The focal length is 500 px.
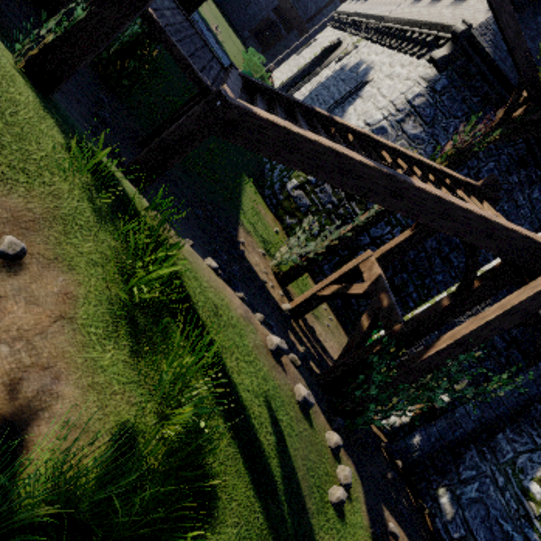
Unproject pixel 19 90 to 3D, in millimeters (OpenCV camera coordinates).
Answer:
(-2275, -1623, 4997)

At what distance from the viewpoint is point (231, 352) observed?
5247 mm

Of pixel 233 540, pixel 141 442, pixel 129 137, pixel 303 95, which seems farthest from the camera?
pixel 303 95

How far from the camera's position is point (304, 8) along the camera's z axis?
189 feet

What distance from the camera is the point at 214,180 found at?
14190 millimetres

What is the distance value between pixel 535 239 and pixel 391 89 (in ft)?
38.3

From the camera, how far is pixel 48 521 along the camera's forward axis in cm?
271

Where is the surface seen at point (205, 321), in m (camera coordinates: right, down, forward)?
(-0.65, 0.55, 5.17)

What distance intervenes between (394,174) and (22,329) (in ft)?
18.0

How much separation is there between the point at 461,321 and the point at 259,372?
8.28 m

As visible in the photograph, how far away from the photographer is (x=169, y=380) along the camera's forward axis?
413 cm

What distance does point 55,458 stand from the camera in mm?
3043

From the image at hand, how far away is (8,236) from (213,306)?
6.85ft

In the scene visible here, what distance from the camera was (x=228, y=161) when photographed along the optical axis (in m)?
16.8

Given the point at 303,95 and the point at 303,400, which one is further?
the point at 303,95

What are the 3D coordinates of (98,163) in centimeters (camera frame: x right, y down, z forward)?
(-174, -107, 546)

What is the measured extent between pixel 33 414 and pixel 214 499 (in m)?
1.52

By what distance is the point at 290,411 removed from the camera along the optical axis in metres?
5.84

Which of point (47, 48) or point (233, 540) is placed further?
point (47, 48)

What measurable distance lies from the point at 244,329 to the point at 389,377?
2951 mm

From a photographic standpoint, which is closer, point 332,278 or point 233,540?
point 233,540

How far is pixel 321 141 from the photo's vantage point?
7207 millimetres

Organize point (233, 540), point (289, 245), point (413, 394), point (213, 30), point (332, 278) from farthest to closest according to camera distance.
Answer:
point (213, 30), point (289, 245), point (332, 278), point (413, 394), point (233, 540)
